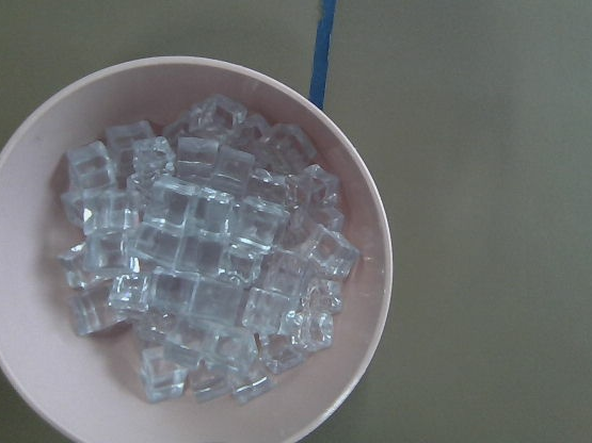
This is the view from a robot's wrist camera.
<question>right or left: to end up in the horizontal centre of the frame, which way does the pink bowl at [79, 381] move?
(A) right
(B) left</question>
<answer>A</answer>
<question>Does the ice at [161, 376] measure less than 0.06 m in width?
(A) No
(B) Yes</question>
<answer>B</answer>
